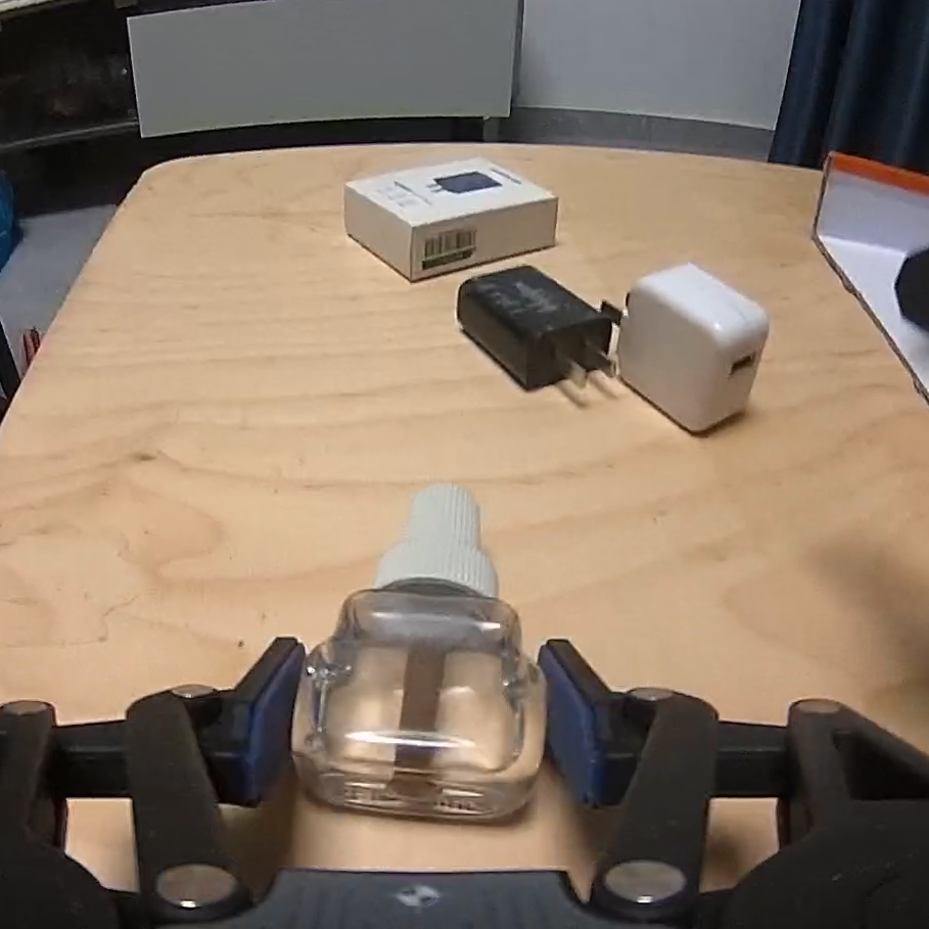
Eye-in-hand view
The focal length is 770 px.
Q1. Which direction, right or left, gets the white USB charger over to the black plug adapter?
[A] right [B] left
A1. [B] left

Q2. Is the orange-rimmed box lid down or up from the white charger box seen at (453,214), going by the image?
[A] up [B] down
A2. [B] down

Q3. camera frame: the location of the white charger box seen at (453,214) relative to the black plug adapter seen at (529,324), as left/right, up/down, forward/back distances?
[A] right 22 millimeters, then down 58 millimeters, then forward 55 millimeters [B] left 22 millimeters, then up 58 millimeters, then forward 55 millimeters [C] right 22 millimeters, then up 58 millimeters, then forward 55 millimeters [D] left 22 millimeters, then down 58 millimeters, then forward 55 millimeters
A3. [B] left 22 millimeters, then up 58 millimeters, then forward 55 millimeters

Q4. Going by the photo, to move the orange-rimmed box lid to where the black plug adapter is, would you go right or left?
[A] right [B] left
A4. [B] left

